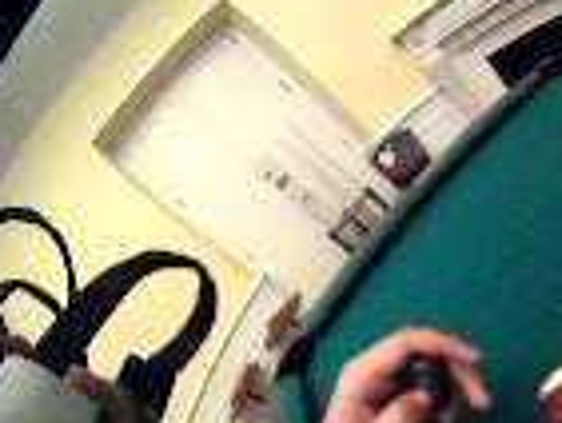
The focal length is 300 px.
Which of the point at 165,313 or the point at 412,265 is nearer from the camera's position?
the point at 412,265

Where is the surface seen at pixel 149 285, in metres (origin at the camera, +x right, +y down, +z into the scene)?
(-1.038, 0.483, 2.348)

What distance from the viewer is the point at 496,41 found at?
1.805m

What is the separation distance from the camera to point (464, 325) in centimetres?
28.2

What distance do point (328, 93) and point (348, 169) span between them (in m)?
0.653

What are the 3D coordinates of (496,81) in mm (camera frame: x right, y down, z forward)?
(1455, -1118, 1898)

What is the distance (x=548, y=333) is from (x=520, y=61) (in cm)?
225.3

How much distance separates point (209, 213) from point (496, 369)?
261.8 centimetres

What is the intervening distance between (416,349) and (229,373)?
235.2 cm

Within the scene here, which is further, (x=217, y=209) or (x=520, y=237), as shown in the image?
(x=217, y=209)

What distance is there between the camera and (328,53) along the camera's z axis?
2.420 m

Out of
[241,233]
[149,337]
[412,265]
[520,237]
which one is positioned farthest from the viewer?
[241,233]

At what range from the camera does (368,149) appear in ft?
8.311

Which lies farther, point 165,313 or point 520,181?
point 165,313

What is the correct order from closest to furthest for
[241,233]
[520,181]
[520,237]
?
1. [520,237]
2. [520,181]
3. [241,233]

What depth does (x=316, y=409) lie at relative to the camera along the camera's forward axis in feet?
1.459

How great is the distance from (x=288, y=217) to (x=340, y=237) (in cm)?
52.1

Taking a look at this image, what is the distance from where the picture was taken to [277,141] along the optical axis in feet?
8.721

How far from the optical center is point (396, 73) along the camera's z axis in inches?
92.27

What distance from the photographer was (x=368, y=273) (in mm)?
647

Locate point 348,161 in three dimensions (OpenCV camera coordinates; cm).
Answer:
(53.4, -42.3, 256.1)

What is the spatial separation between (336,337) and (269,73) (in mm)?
2535

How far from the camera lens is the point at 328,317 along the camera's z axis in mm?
631
